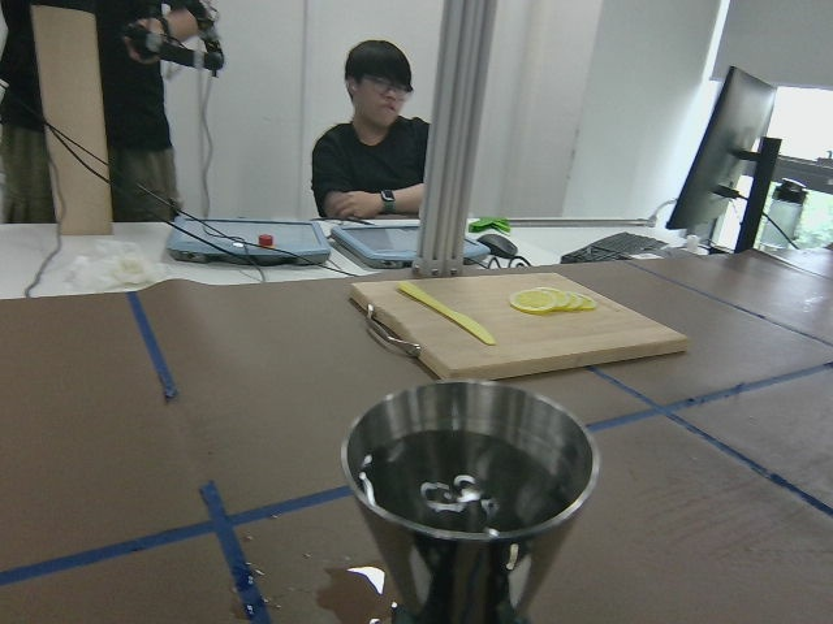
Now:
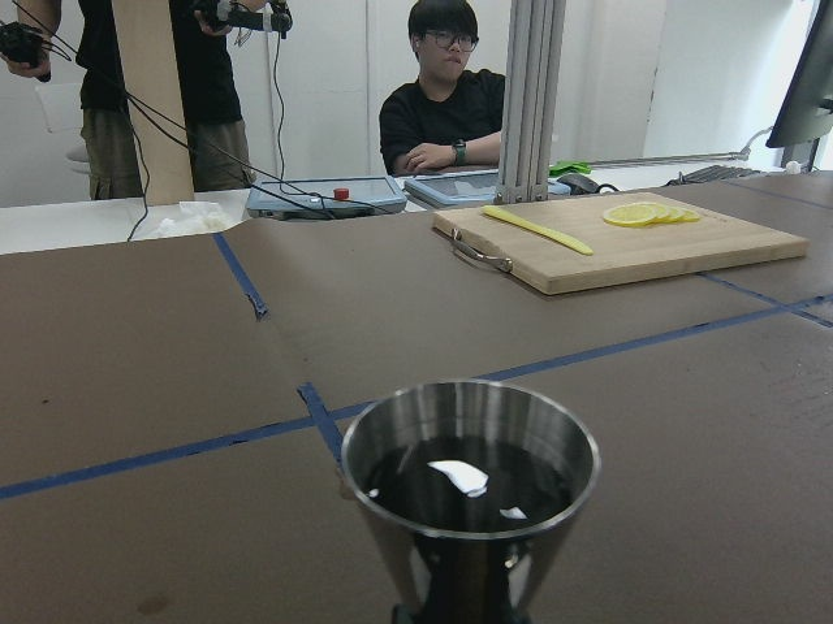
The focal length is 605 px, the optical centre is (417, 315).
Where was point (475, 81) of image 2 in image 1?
[407, 128]
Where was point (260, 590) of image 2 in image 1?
out of view
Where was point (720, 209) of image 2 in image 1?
[617, 293]
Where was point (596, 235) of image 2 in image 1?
[501, 322]
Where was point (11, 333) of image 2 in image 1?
out of view
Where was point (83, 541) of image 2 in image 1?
out of view
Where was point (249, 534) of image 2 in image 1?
out of view
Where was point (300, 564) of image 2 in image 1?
out of view
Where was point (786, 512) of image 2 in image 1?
out of view
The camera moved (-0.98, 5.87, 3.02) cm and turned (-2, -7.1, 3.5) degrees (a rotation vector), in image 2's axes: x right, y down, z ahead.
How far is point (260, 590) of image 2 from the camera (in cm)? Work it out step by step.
Match in image 1: out of view, so can't triangulate
Depth ≈ 23.8 cm
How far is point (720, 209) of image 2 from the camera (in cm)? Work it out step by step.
Match in image 1: (617, 293)
Lens distortion: small
With the camera's turn undone = (617, 293) rotated by (2, 7.1, -3.5) degrees = (702, 255)
Parallax in y = 255 - 209 = 46 px
Pixels from centre = 255 - 315 = -60 px
Depth = (focal length × move down - pixels from centre × move ahead) / parallax = (605 × 5.87 - (-60) × 3.02) / 46 = (3551.35 - (-181.2)) / 46 = 3732.55 / 46 = 81.1 cm
